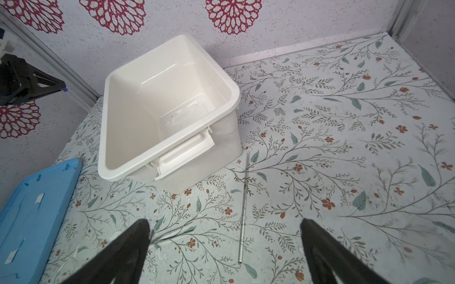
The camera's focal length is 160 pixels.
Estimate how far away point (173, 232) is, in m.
0.32
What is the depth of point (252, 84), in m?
0.50
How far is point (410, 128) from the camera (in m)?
0.30
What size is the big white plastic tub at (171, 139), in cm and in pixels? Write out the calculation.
True size ≈ 37.0 cm
Edge pixels: (167, 190), (179, 35)
Apparent size = √((179 − 167)² + (190 − 35)²) = 155 px
